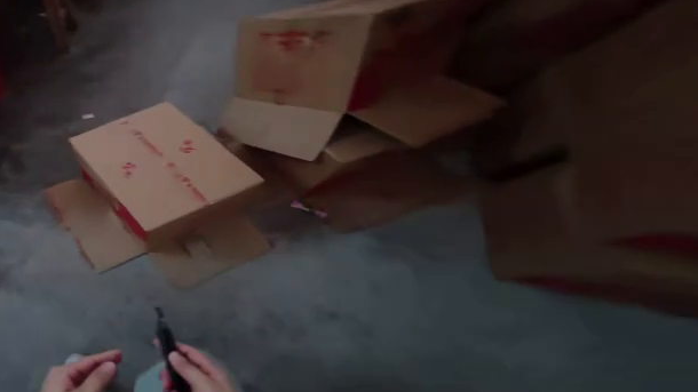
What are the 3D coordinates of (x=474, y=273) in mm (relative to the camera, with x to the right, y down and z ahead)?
(324, 313, 1653)

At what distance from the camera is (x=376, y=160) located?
4.511 ft

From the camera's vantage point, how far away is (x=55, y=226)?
3.376 ft

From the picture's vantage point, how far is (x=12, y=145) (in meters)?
1.07

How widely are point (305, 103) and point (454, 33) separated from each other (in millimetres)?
463

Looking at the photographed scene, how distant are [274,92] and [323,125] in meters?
0.18

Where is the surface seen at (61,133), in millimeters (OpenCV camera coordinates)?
(-963, -323, 1177)

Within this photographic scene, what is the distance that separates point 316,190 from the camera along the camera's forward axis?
4.503ft

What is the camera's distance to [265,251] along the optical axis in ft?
4.45

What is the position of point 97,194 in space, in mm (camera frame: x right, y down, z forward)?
(-758, 21, 1160)

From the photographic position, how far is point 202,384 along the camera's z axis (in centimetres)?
36.2

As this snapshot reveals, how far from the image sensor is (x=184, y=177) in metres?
0.98

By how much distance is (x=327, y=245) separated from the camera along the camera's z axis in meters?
1.47

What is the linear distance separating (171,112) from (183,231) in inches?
19.14

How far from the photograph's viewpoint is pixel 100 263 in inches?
41.73
